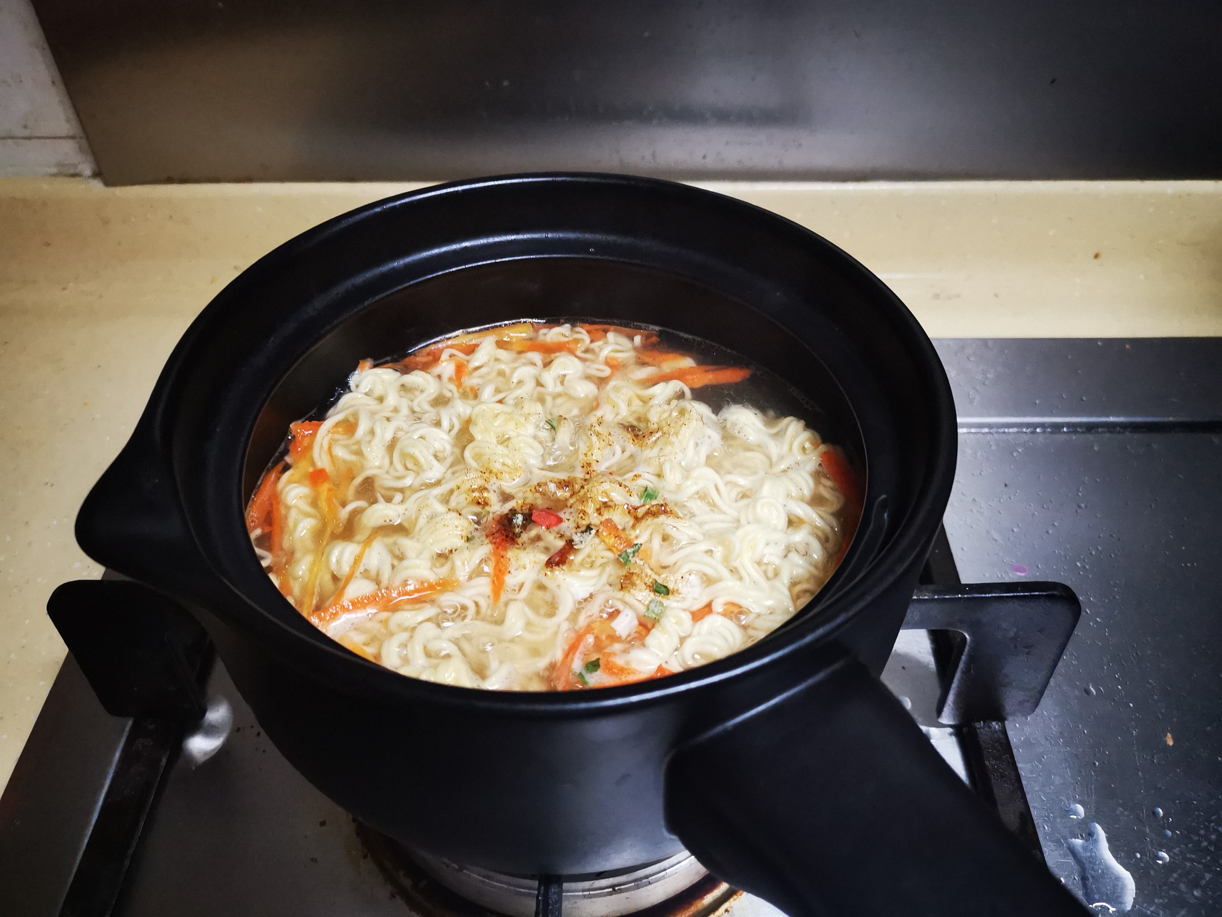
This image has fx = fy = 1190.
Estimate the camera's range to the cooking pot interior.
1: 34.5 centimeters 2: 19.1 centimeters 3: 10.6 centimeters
1
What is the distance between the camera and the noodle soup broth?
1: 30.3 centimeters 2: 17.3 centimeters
1
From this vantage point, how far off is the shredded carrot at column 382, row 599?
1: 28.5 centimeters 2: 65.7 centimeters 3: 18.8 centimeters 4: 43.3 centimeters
1
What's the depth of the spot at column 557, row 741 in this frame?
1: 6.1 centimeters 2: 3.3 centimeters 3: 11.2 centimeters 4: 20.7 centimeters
4
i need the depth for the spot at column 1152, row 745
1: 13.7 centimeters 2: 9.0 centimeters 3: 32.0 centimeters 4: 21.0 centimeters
3
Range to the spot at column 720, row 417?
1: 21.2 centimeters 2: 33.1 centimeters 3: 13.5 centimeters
2
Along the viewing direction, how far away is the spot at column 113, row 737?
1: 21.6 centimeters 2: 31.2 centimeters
2
